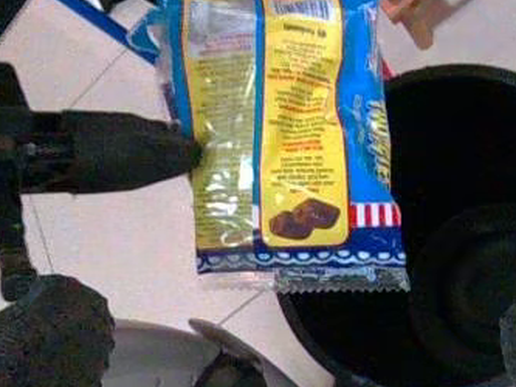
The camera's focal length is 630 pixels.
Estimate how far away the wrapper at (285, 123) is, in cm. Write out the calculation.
Physical size: about 9.0 cm
Edge pixels: (186, 133), (386, 113)
Size in the image = sqrt((386 - 186)^2 + (133 - 113)^2) = 201 px
Depth = focal length * physical size / size in the image = 630 * 9.0 / 201 = 28.2 cm
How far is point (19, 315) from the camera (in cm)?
8.3
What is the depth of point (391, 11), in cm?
70.2
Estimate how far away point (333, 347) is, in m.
0.492
